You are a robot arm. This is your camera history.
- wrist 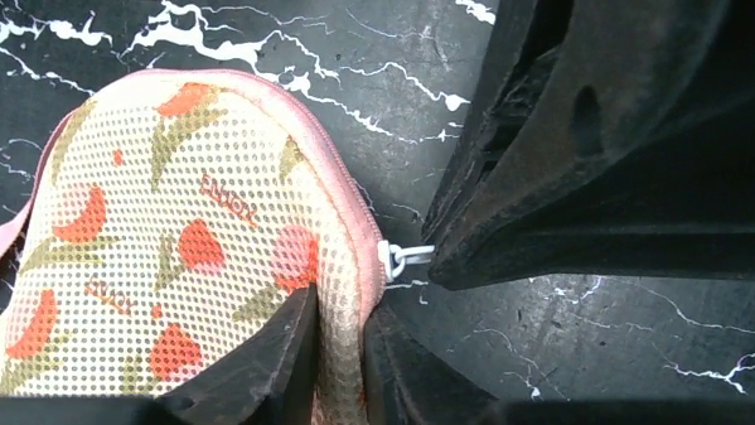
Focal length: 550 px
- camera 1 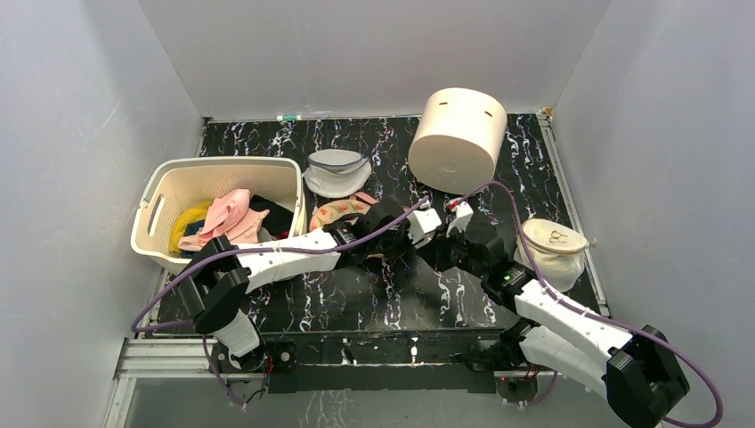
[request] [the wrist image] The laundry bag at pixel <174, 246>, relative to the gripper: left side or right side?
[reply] Left
